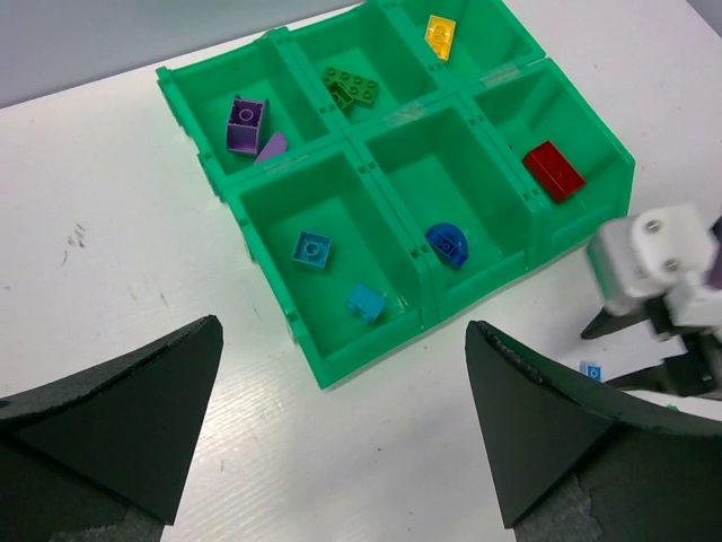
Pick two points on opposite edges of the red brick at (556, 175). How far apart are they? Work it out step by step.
Real span: about 6.5 cm
Edges: (534, 148), (572, 194)
Span in pixels = sqrt((572 - 534)^2 + (194 - 148)^2) = 60 px
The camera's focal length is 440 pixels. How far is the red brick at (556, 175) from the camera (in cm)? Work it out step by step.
Depth = focal length * real span / span in pixels = 440 * 6.5 / 60 = 47.7 cm
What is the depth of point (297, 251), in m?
0.416
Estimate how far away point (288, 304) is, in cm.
34.1
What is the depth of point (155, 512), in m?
0.104
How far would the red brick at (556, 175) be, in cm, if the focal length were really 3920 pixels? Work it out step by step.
Depth = focal length * real span / span in pixels = 3920 * 6.5 / 60 = 424.7 cm
